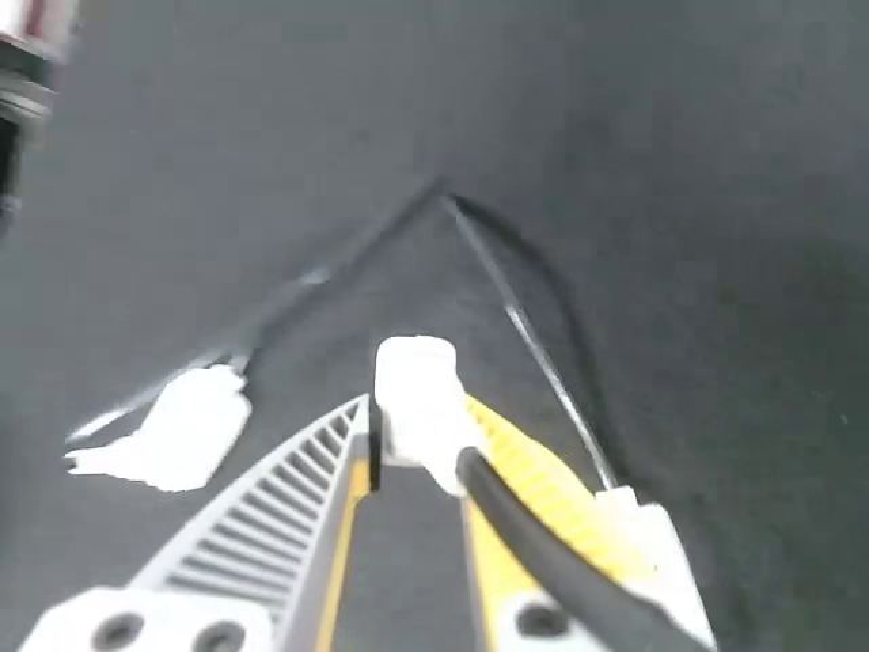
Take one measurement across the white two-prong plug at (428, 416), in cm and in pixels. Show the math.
Physical size ≈ 1.8 cm
Endpoints: (384, 423), (469, 411)
Apparent size = √((469 − 384)² + (423 − 411)²) = 86 px
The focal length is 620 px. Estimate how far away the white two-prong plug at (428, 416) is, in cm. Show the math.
Distance from the camera = focal length × physical size / apparent size = 620 × 1.8 / 86 = 13.0 cm
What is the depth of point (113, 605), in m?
0.07
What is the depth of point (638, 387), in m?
0.22
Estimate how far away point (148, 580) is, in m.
0.08
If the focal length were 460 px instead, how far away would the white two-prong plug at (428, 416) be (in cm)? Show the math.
Distance from the camera = focal length × physical size / apparent size = 460 × 1.8 / 86 = 9.6 cm
